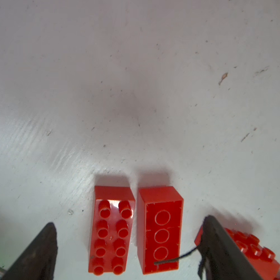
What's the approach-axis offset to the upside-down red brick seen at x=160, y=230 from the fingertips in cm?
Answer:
3.9cm
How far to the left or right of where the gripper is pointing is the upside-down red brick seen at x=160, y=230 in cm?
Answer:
right 3.9cm
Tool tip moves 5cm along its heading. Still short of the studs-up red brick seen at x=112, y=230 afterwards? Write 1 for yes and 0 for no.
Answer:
0
